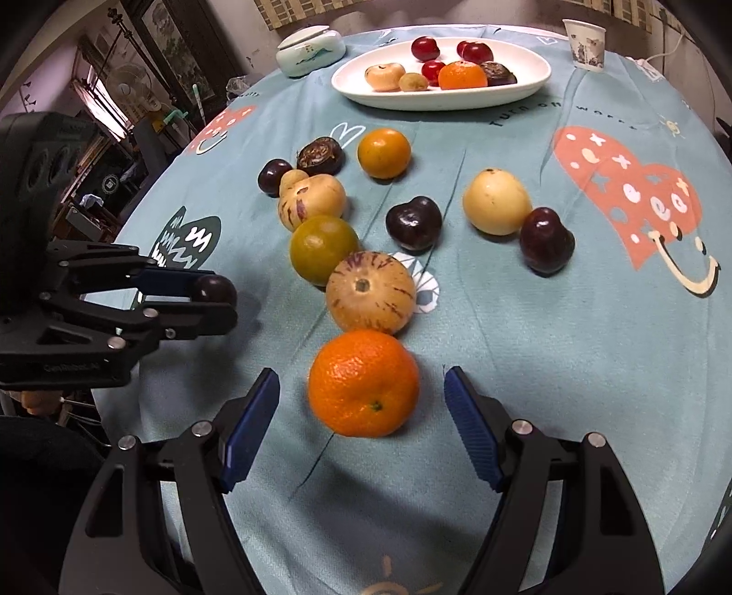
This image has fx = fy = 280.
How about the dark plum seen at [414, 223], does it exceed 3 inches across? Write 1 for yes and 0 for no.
0

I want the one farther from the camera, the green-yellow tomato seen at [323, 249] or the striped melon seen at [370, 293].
The more distant is the green-yellow tomato.

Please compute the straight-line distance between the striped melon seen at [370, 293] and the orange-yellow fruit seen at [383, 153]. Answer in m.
It's about 0.106 metres.

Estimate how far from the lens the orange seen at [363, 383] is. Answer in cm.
Approximately 9.5 centimetres.

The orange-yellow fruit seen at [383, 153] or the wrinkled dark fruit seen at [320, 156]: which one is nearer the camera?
The orange-yellow fruit, by the look of it.

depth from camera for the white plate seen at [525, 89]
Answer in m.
The camera is 0.161 metres from the white plate seen at [525, 89].

